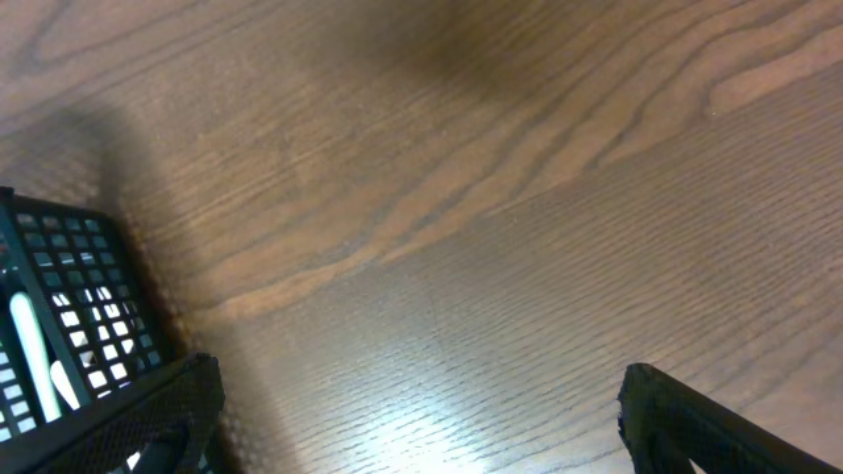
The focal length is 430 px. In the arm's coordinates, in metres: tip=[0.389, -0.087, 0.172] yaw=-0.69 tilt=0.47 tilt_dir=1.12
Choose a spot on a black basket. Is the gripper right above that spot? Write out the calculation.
Black basket: pixel (66, 263)
Where the gripper would land: (453, 298)
Gap right in the image ~ -0.217 m
Gap up in the image ~ 0.022 m
Image right, in the arm's axes = (cos(yaw), sin(yaw)) = (cos(-0.69), sin(-0.69)) = (0.771, -0.637)
Image up, in the arm's axes = (-sin(yaw), cos(yaw)) = (0.637, 0.771)
Move = gap right * image right + gap up * image up = -0.217 * (0.771, -0.637) + 0.022 * (0.637, 0.771) = (-0.153, 0.155) m
New position = tip + move = (0.389, -0.087) + (-0.153, 0.155) = (0.236, 0.068) m
Distance to move = sqrt((-0.153)**2 + 0.155**2) = 0.218 m
Lined up (within 0.02 m)? 0.218 >= 0.02, so no
